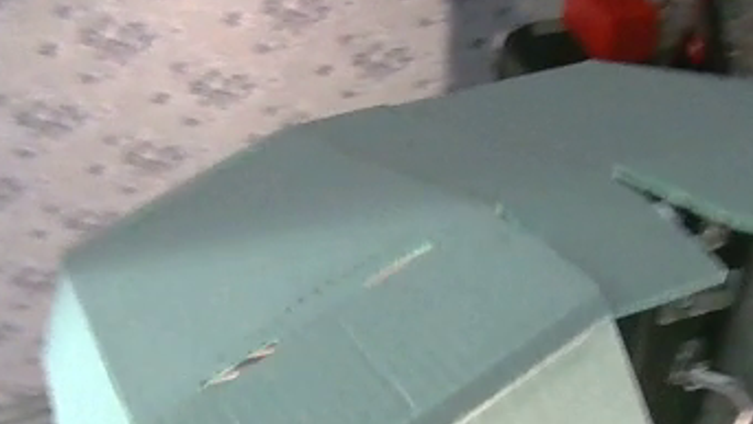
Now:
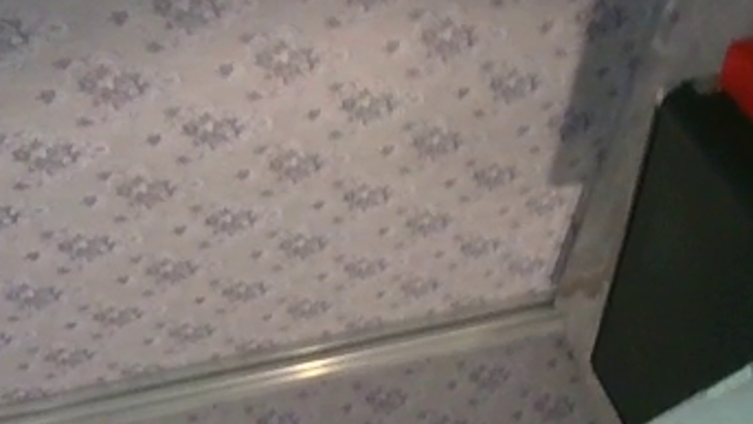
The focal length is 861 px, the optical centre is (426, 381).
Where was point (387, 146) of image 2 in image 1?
[253, 133]
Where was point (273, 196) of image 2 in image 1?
[137, 194]
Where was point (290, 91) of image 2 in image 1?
[129, 72]
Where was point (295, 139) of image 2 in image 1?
[147, 128]
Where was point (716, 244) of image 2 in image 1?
hidden
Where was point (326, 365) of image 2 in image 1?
hidden
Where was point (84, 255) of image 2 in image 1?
out of view
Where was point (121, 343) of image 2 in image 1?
[4, 364]
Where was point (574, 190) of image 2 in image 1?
hidden
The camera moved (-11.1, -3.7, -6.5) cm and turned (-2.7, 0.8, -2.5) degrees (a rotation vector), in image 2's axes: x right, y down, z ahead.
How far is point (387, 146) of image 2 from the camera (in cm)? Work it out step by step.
Match in image 1: (253, 133)
Lens distortion: small
Corrected for the turn = (253, 133) rotated by (2.7, -0.8, 2.5) degrees = (250, 80)
Parallax in x = 250 - 387 = -137 px
Pixels from centre = 250 - 426 = -176 px
Depth = (focal length * move right - pixels from centre * move ahead) / parallax = (861 * (-11.1) - (-176) * (-6.5)) / (-137) = (-9557.1 - 1144) / (-137) = -10701.1 / (-137) = 78.1 cm
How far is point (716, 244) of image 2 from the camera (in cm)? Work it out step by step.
Match in image 1: hidden, so can't triangulate
Estimated depth ≈ 54.7 cm
